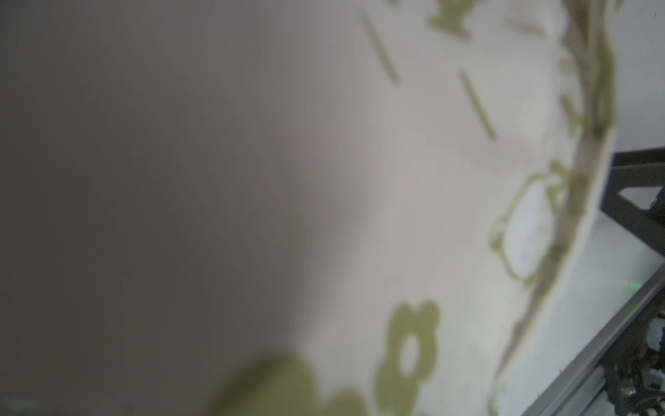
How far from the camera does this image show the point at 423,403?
2.58 inches

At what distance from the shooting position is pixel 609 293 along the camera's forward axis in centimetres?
24.5

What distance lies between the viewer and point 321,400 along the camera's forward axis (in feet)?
0.368

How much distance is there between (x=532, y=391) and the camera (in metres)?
0.195

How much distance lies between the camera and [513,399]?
0.185 m

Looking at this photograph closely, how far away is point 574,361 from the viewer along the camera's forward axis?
22.3 cm

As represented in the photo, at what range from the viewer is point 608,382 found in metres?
0.242

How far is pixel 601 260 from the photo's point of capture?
232mm

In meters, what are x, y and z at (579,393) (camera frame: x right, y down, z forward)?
(0.220, 0.154, 0.227)

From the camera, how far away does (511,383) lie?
0.183 m
